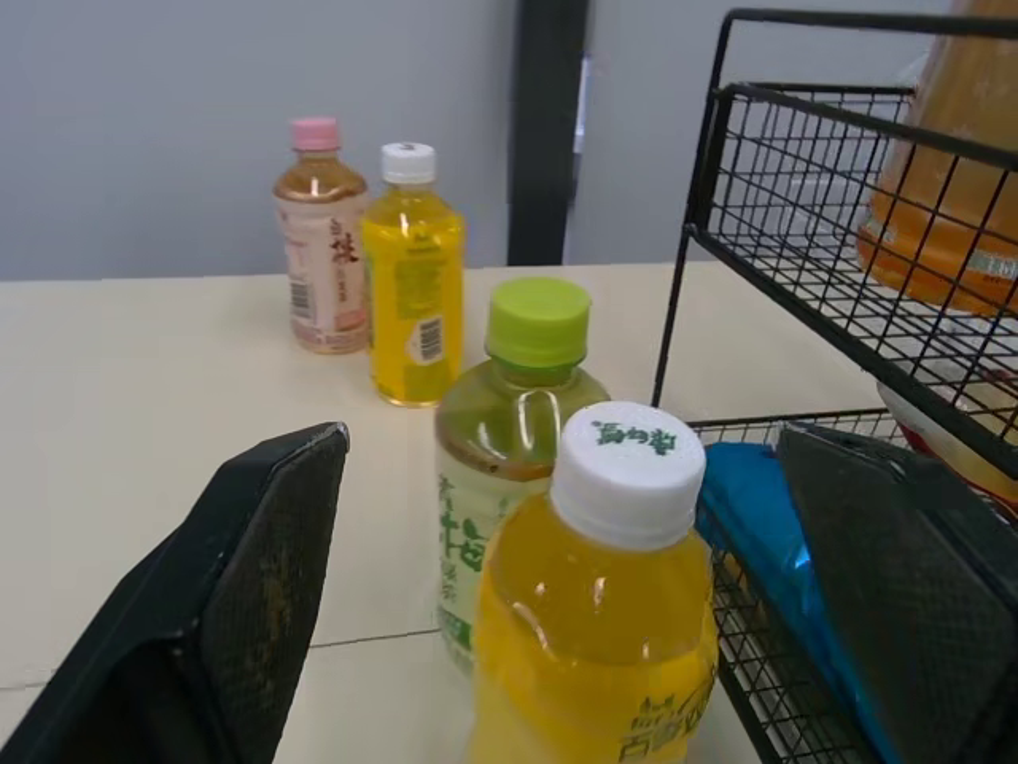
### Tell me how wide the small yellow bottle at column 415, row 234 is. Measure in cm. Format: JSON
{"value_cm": 5.3}

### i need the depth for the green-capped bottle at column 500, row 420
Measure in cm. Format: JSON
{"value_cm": 18.6}

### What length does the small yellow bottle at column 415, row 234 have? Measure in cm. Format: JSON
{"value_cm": 15.3}

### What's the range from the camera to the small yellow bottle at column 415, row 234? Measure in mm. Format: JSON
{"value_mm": 341}

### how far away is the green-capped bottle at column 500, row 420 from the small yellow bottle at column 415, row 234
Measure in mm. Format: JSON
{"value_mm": 186}

